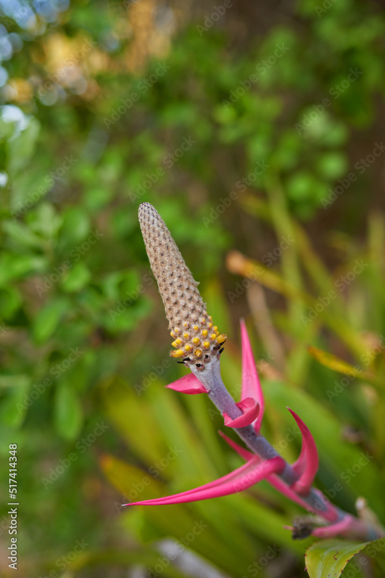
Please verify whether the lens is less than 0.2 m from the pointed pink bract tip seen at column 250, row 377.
No.

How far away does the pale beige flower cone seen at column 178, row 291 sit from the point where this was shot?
0.33 m.

